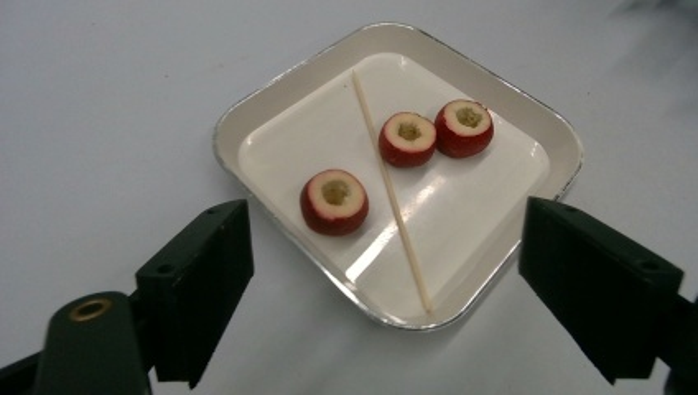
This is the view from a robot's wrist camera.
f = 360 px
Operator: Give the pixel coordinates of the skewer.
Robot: column 392, row 198
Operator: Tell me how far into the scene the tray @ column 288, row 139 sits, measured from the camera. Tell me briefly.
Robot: The tray @ column 288, row 139 is at a depth of 19.9 centimetres.
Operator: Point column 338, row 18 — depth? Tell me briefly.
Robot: Point column 338, row 18 has a depth from the camera of 25.9 centimetres.
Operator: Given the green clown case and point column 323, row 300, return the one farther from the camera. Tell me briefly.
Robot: This image doesn't seem to have a green clown case in it.
